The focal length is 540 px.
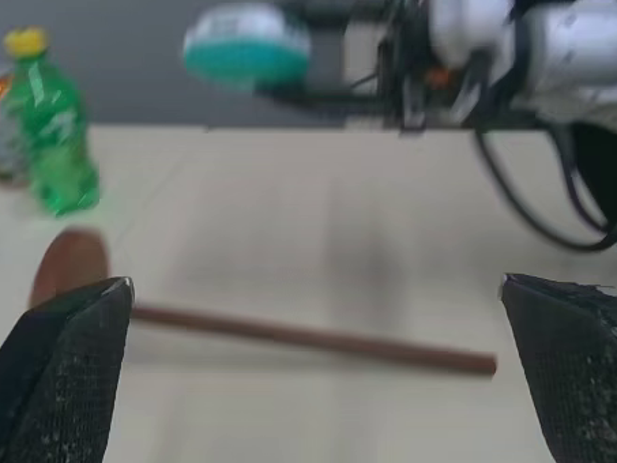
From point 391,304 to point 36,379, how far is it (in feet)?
1.101

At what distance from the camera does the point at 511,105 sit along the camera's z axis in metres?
0.300

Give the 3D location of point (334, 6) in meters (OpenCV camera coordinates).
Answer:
(0.013, -0.113, 0.273)

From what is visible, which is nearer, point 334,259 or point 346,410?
point 346,410

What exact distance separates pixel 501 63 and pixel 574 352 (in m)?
0.231

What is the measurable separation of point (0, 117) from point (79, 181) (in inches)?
4.07

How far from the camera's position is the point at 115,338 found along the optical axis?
0.295 ft

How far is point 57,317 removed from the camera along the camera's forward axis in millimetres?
72

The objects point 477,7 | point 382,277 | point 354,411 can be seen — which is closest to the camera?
point 477,7

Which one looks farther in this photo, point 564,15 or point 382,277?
point 382,277

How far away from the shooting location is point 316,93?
27.4 centimetres

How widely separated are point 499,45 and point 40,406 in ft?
0.840

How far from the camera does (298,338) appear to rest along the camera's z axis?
12.33 inches

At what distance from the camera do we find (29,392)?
2.34 inches

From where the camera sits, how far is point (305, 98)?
275 millimetres

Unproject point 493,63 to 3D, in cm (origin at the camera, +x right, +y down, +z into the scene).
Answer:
(9.1, -8.3, 27.1)

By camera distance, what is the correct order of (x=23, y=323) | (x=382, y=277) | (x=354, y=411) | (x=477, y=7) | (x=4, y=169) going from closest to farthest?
(x=23, y=323) < (x=477, y=7) < (x=354, y=411) < (x=382, y=277) < (x=4, y=169)

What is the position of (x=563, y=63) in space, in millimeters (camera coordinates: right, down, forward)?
(130, -86, 283)

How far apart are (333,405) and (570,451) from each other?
23.3cm

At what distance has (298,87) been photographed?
0.271m

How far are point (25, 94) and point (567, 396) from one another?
497 mm

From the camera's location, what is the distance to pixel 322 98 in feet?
0.905

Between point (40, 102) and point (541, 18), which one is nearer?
point (541, 18)
